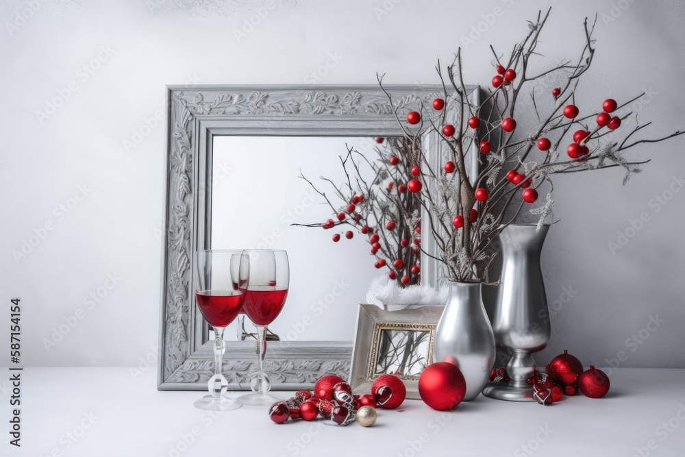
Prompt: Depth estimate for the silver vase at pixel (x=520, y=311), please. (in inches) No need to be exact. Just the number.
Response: 41

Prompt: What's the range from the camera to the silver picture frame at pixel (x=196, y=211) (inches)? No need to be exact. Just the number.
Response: 44

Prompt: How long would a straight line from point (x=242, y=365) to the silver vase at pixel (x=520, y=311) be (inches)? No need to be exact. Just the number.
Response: 15

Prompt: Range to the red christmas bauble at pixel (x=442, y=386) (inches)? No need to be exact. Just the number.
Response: 37

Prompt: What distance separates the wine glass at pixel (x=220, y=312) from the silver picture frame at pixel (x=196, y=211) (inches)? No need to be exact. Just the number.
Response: 8

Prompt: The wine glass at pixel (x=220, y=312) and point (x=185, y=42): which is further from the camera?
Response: point (x=185, y=42)

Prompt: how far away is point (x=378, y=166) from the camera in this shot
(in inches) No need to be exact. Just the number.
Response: 44

